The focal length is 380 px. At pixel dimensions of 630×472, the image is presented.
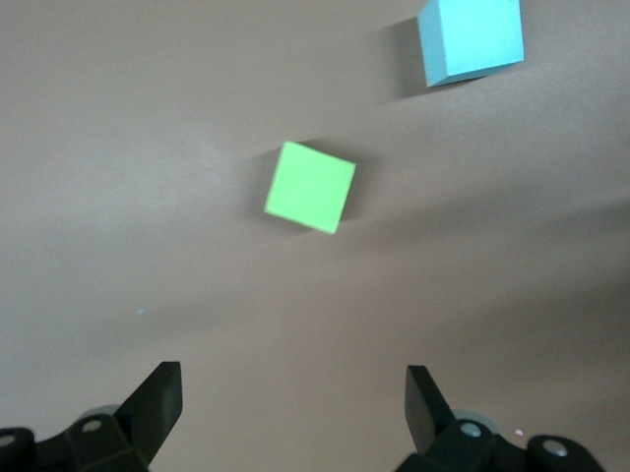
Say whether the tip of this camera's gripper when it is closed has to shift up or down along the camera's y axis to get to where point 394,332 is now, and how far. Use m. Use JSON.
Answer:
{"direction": "down", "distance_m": 0.035}

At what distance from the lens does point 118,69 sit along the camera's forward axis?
34.7cm

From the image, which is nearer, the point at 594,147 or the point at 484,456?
the point at 484,456

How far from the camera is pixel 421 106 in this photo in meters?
0.353

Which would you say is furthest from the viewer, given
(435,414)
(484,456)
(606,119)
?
(606,119)

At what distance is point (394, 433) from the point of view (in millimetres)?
428

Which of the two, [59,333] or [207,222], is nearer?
[207,222]

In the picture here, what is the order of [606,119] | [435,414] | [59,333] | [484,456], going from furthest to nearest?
[59,333], [606,119], [435,414], [484,456]

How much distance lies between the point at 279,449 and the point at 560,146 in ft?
1.431

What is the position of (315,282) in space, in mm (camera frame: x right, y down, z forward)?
(-3, 43, 391)

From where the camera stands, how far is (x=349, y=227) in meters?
0.378

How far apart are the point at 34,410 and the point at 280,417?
0.905ft

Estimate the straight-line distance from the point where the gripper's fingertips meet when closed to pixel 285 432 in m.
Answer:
0.308

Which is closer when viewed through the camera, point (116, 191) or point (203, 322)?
point (116, 191)

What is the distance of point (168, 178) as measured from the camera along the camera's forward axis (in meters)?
0.369

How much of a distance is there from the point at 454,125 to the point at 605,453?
1.347 feet

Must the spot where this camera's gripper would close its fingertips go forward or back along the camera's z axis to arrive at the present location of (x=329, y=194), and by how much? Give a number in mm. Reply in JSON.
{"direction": "forward", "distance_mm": 146}

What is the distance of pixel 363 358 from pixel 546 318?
196 mm

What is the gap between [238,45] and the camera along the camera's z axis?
34.2 cm

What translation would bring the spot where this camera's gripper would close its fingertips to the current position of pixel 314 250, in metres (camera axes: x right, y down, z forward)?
(0.007, -0.052, 0.219)

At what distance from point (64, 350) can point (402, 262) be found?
1.224 feet

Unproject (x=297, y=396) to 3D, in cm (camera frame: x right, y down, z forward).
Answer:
(-2.2, 17.3, 41.9)

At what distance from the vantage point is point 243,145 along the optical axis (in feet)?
1.186

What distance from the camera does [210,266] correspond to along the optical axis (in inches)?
15.27

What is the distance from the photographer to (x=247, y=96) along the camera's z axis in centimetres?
35.2

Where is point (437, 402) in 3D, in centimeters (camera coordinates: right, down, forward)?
(3.8, 5.2, 12.0)

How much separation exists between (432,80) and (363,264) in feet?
0.594
